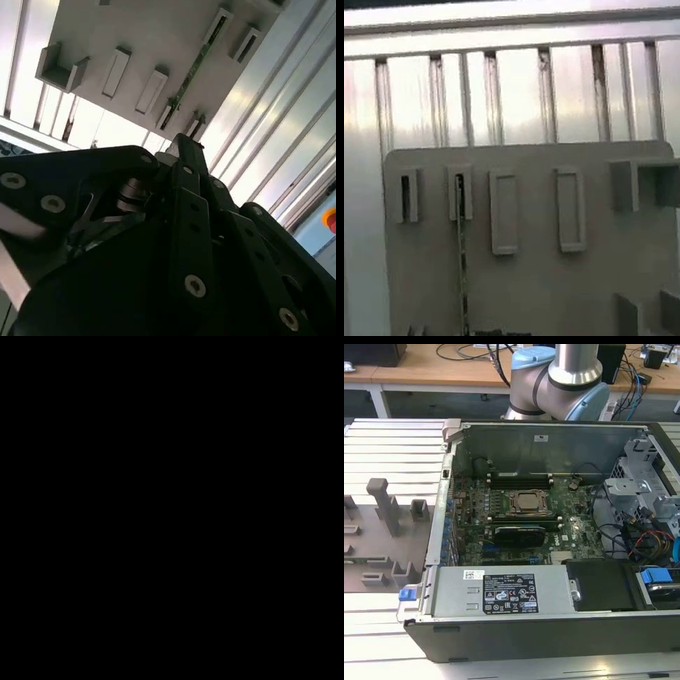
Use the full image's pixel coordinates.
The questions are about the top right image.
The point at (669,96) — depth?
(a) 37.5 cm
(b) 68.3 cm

(a) 37.5 cm

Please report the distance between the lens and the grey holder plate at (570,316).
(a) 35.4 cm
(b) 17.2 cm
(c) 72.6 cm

(a) 35.4 cm

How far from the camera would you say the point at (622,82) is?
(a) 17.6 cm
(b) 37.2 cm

(b) 37.2 cm

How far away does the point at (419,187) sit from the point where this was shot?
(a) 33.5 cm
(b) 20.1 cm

(a) 33.5 cm

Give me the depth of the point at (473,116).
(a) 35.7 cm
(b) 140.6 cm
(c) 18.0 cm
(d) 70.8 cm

(a) 35.7 cm

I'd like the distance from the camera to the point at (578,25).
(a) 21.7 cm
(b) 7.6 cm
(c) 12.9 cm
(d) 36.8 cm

(d) 36.8 cm

